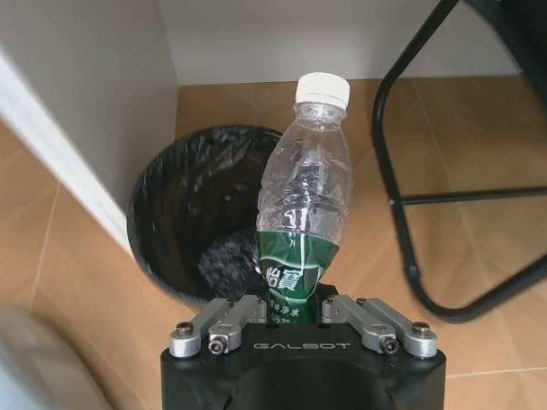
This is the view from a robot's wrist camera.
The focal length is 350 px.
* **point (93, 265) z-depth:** 0.691m
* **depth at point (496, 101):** 0.955m
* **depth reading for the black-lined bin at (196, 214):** 0.560m
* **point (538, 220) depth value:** 0.791m
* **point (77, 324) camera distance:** 0.640m
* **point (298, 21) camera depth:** 0.813m
